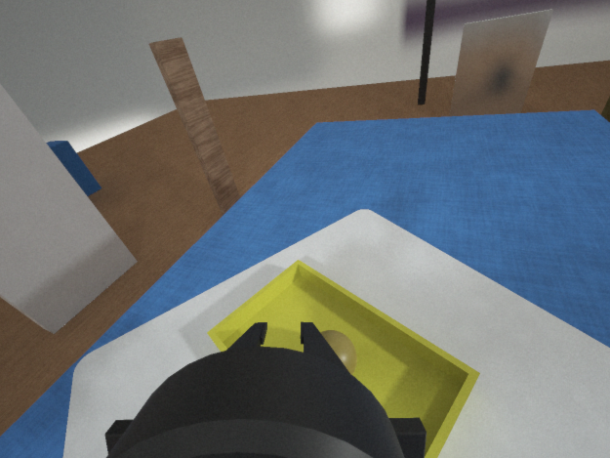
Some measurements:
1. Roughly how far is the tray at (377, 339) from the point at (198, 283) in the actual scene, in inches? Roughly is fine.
9 inches.
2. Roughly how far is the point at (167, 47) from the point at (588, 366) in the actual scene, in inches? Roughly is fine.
64 inches.
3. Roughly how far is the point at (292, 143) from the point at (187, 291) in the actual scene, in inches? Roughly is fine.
98 inches.
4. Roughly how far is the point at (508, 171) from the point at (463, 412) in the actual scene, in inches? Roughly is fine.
15 inches.
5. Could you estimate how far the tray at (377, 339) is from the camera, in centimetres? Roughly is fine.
24 centimetres.
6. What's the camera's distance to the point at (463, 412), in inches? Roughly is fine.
7 inches.
